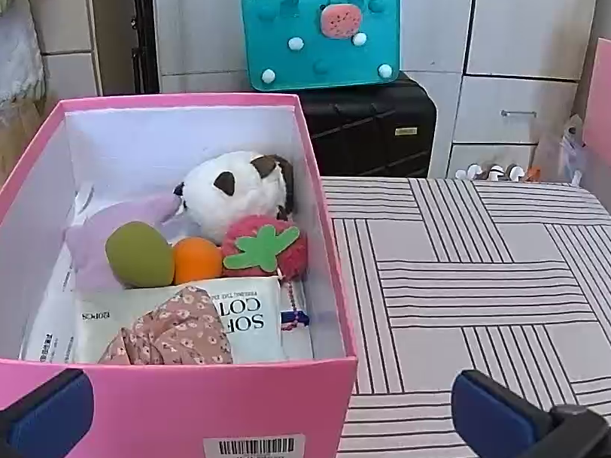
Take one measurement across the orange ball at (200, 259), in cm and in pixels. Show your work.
Real size: about 3.3 cm
Opposite edges: (173, 261), (222, 259)
Size in the image = sqrt((222 - 173)^2 + (261 - 259)^2) = 49 px
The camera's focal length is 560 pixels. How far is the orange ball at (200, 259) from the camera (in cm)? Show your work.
Distance from the camera = focal length * real size / size in the image = 560 * 3.3 / 49 = 37.7 cm
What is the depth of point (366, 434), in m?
0.32
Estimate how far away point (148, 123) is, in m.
0.46
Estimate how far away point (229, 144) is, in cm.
47.0
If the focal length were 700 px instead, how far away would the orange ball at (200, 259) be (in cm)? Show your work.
Distance from the camera = focal length * real size / size in the image = 700 * 3.3 / 49 = 47.1 cm
